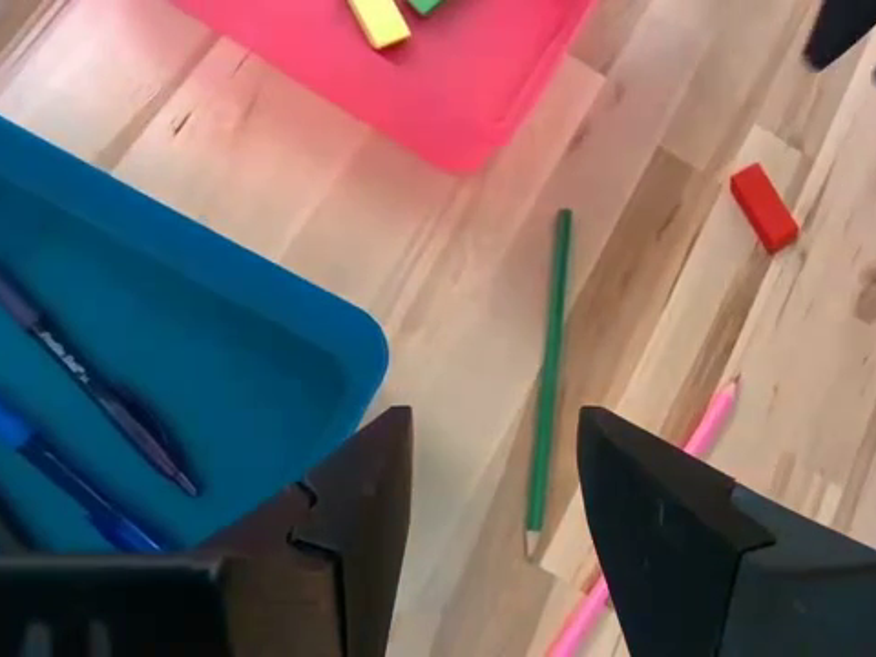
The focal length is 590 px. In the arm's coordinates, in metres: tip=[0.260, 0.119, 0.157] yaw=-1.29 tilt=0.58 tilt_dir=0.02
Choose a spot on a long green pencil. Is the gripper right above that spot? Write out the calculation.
Long green pencil: pixel (548, 375)
Where the gripper would land: (411, 452)
Gap right in the image ≈ 0.068 m
Gap up in the image ≈ 0.038 m
Image right, in the arm's axes = (cos(yaw), sin(yaw)) = (cos(-1.29), sin(-1.29)) = (0.277, -0.961)
Image up, in the arm's axes = (-sin(yaw), cos(yaw)) = (0.961, 0.277)
Move = gap right × image right + gap up × image up = 0.068 × (0.277, -0.961) + 0.038 × (0.961, 0.277) = (0.055, -0.055) m
Target = tip + move = (0.260, 0.119) + (0.055, -0.055) = (0.315, 0.064) m
Distance to move = √(0.055² + (-0.055)²) = 0.078 m
Lined up (within 0.02 m)? 0.078 ≥ 0.02, so no
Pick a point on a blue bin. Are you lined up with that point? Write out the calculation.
Blue bin: pixel (119, 291)
Where the gripper would land: (411, 452)
Gap right in the image ≈ -0.134 m
Gap up in the image ≈ 0.071 m
Image right, in the arm's axes = (cos(yaw), sin(yaw)) = (cos(-1.29), sin(-1.29)) = (0.277, -0.961)
Image up, in the arm's axes = (-sin(yaw), cos(yaw)) = (0.961, 0.277)
Move = gap right × image right + gap up × image up = -0.134 × (0.277, -0.961) + 0.071 × (0.961, 0.277) = (0.031, 0.148) m
Target = tip + move = (0.260, 0.119) + (0.031, 0.148) = (0.291, 0.267) m
Distance to move = √(0.031² + 0.148²) = 0.151 m
Lined up (within 0.02 m)? 0.151 ≥ 0.02, so no
